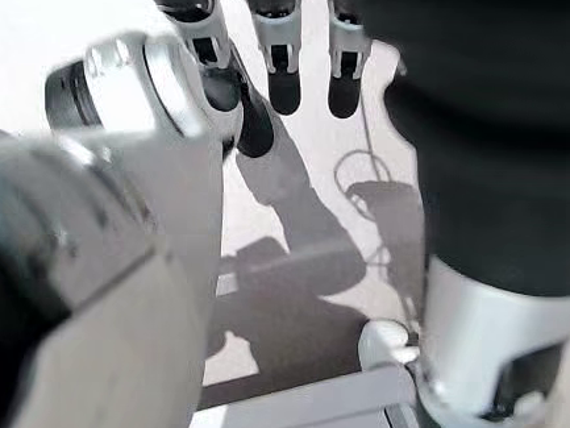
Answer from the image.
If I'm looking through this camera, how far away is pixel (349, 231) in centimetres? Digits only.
72.6

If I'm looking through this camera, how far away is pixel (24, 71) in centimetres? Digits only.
61.6

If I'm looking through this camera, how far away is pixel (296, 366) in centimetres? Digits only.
78.0

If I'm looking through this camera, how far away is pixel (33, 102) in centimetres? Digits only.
62.5

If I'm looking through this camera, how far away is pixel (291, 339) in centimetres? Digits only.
76.7

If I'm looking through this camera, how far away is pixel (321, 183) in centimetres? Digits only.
70.4

